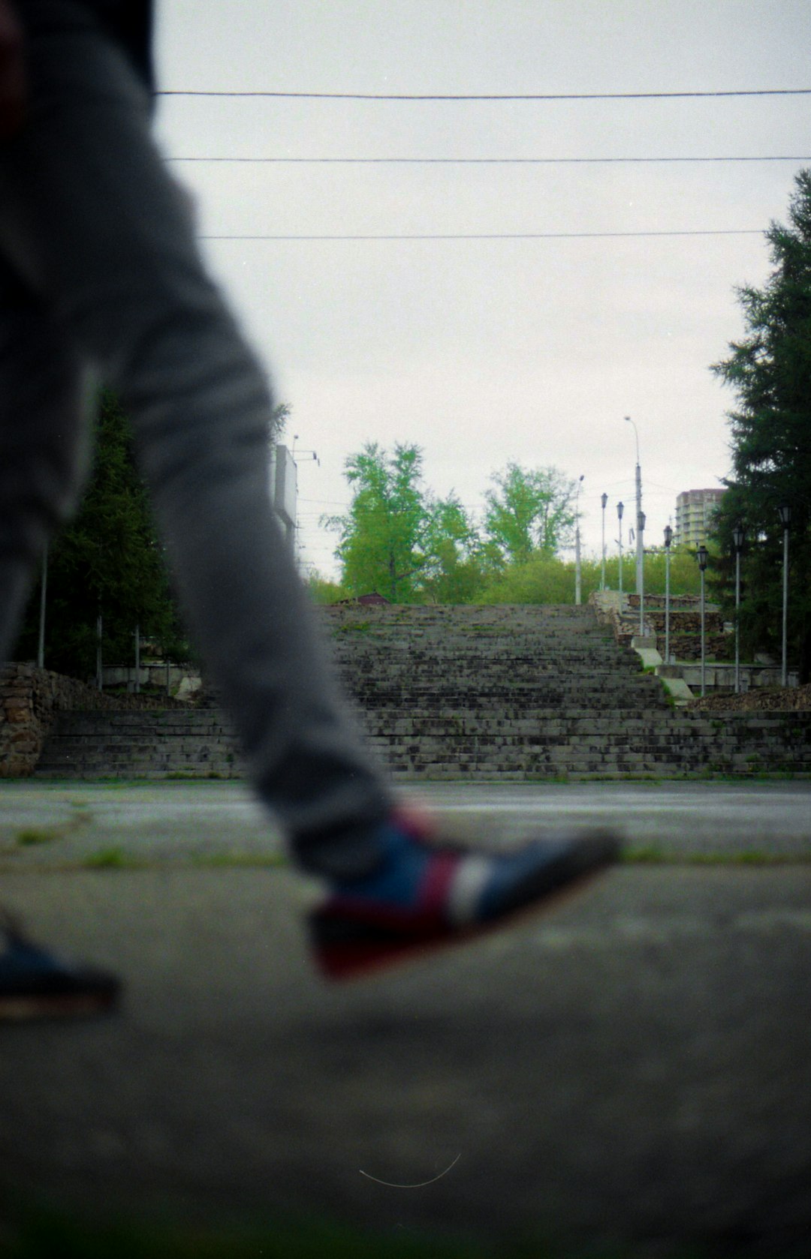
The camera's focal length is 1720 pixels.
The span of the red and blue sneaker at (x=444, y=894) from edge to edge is 0.11 m.
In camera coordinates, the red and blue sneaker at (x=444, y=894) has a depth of 1.50 m.
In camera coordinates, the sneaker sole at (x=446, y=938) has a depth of 1.51 m.
